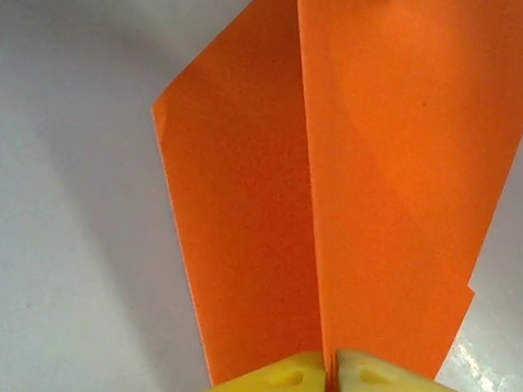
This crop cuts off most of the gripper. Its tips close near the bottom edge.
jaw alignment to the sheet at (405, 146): right: 1.9 centimetres / up: 2.6 centimetres
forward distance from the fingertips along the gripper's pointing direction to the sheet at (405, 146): 5.3 centimetres
